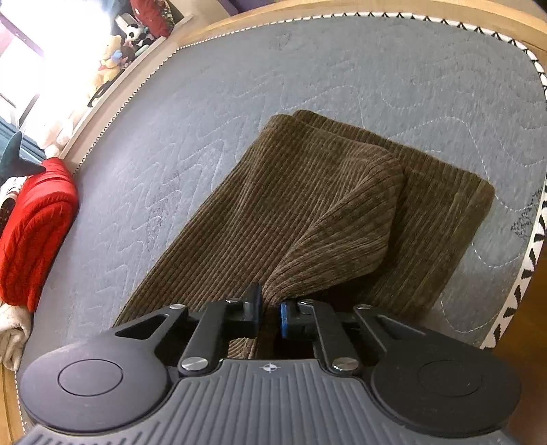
Which is farther from the spot the photo was taken from, the point at x=267, y=37 or the point at x=440, y=252? point at x=267, y=37
How far does the camera sit from the point at x=457, y=382? (in inches) 1.7
For the point at x=86, y=279 and the point at x=422, y=263, whose distance to the camera is larger? point at x=86, y=279
what is distance of the point at x=431, y=116 to the camera
(in inches) 7.8
How far do you reckon the point at x=457, y=382 is from the point at x=267, y=37? (in inches) 26.5
Is the point at x=89, y=88 less than 75 inches from the camera? yes
Not the pixel distance, the real one: how far is the point at x=440, y=252 from the point at x=86, y=279? (in inches) 24.1
